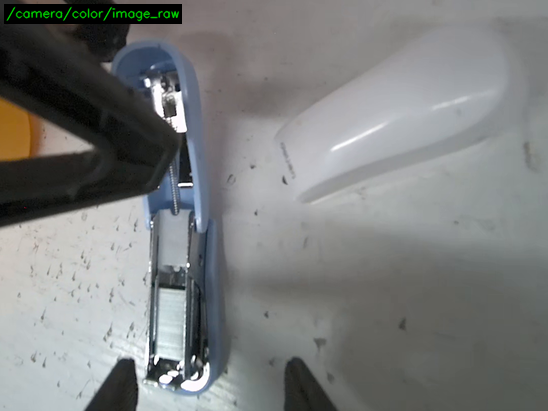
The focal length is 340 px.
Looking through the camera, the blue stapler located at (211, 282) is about 12 cm away.
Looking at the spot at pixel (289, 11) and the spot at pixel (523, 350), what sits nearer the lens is the spot at pixel (523, 350).
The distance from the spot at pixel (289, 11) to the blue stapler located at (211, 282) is 10 cm.
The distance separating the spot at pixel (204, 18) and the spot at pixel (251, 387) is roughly 14 cm.
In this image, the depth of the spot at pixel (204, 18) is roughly 14 cm.
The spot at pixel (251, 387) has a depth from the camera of 12 cm.
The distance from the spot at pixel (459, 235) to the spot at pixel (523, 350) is 3 cm.
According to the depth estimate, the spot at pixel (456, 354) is 11 cm from the camera.
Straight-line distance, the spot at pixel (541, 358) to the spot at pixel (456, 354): 2 cm.
